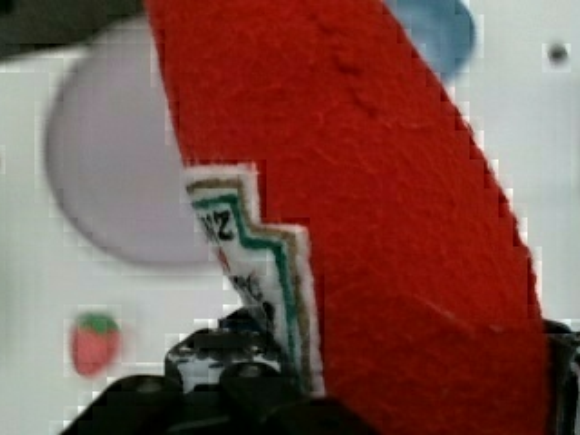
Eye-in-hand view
From the viewpoint of this photo, the spot at (x=111, y=388) is 0.102 m away.
Relative to the camera, the spot at (x=9, y=316) sits at a depth of 0.517 m.
Relative to the camera, the spot at (x=539, y=403) sits at a depth of 0.121 m.
The depth at the spot at (x=133, y=260) is 0.515 m.
In this image, the depth of the spot at (x=220, y=278) is roughly 0.526 m.
From where the picture was taken, the spot at (x=522, y=89) is about 0.509 m away.
The spot at (x=15, y=345) has a depth from the camera of 0.519 m.
